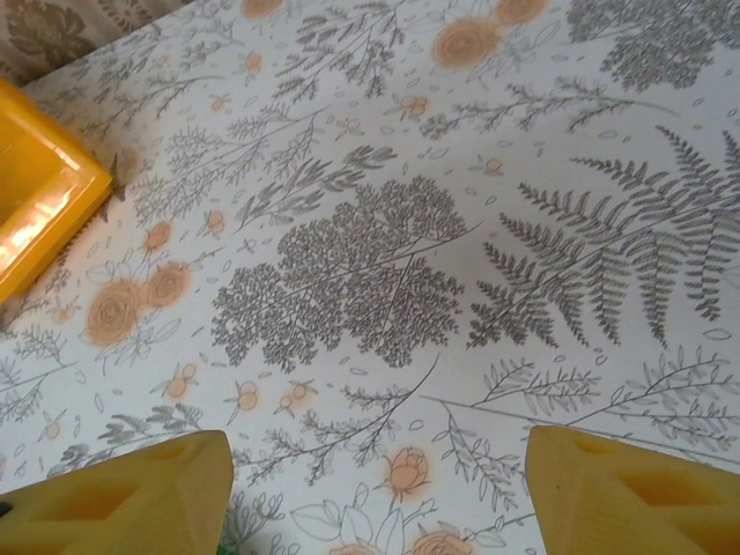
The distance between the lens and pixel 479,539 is seven inches.
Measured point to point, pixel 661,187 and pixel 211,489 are nine inches apart.
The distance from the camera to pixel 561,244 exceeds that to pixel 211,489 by five inches.
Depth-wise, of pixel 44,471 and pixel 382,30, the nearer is pixel 44,471.
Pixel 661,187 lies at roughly eight inches from the camera.
